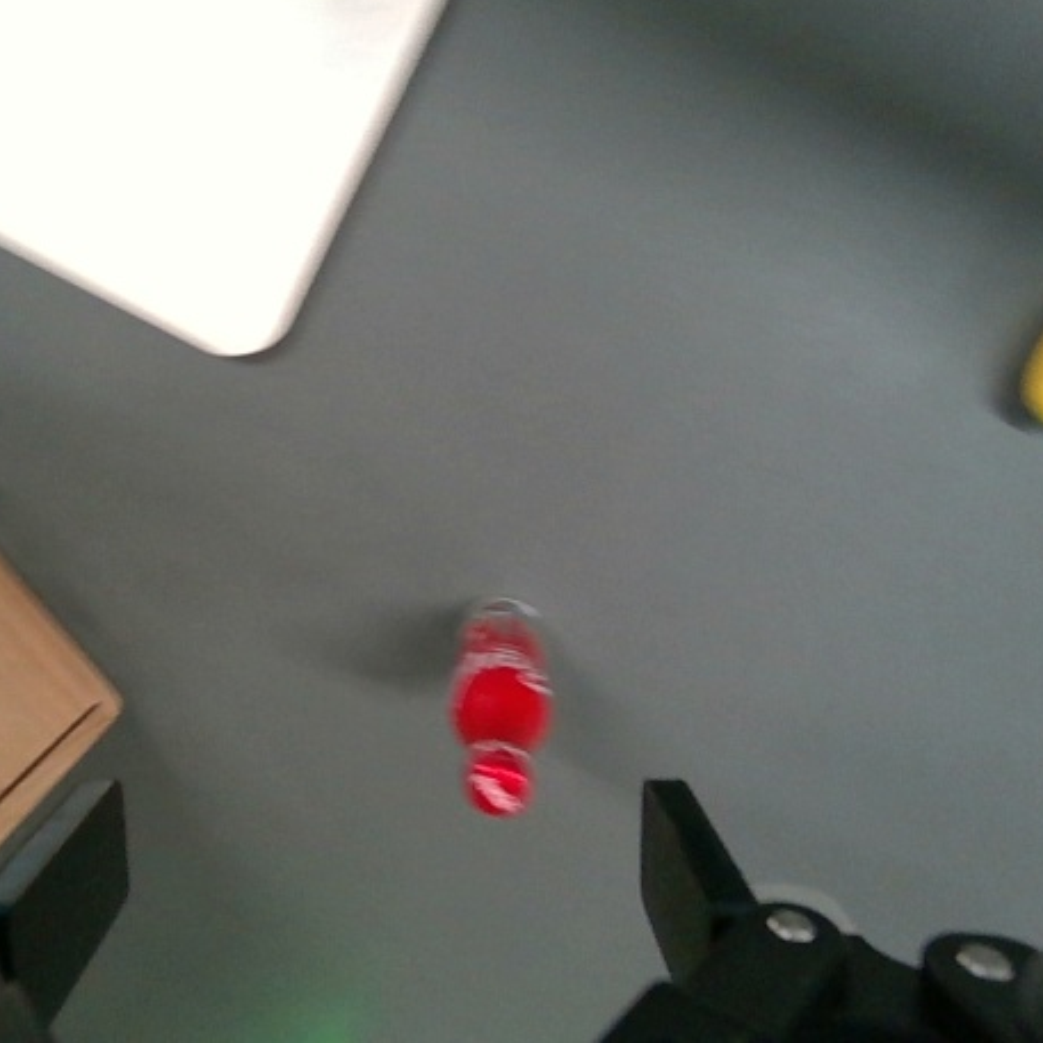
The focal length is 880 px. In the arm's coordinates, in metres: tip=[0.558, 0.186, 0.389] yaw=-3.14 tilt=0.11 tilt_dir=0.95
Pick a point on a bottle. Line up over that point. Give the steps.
Bottle: pixel (500, 683)
Where the gripper would land: (456, 441)
Gap right in the image ≈ 0.026 m
Gap up in the image ≈ -0.110 m
Image right, in the arm's axes = (cos(yaw), sin(yaw)) = (cos(-3.14), sin(-3.14)) = (-1.000, -0.002)
Image up, in the arm's axes = (-sin(yaw), cos(yaw)) = (0.002, -1.000)
Move = gap right · image right + gap up · image up = 0.026 · (-1.000, -0.002) + (-0.110) · (0.002, -1.000) = (-0.026, 0.110) m
Goal = tip + move = (0.558, 0.186) + (-0.026, 0.110) = (0.532, 0.296) m
Distance to move = √((-0.026)² + 0.110²) = 0.113 m
Lined up to begin with (within 0.02 m)? 0.113 ≥ 0.02, so no
